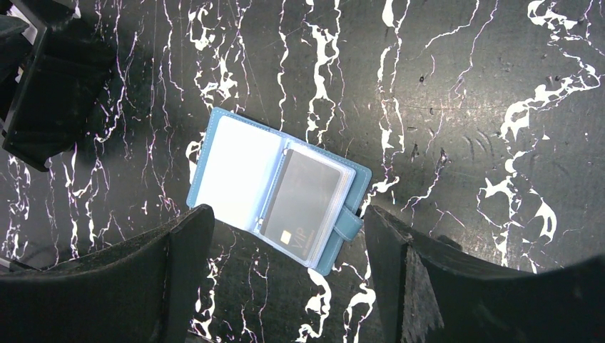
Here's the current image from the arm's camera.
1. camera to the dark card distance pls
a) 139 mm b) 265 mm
b
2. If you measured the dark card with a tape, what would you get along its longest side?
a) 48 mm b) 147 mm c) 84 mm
c
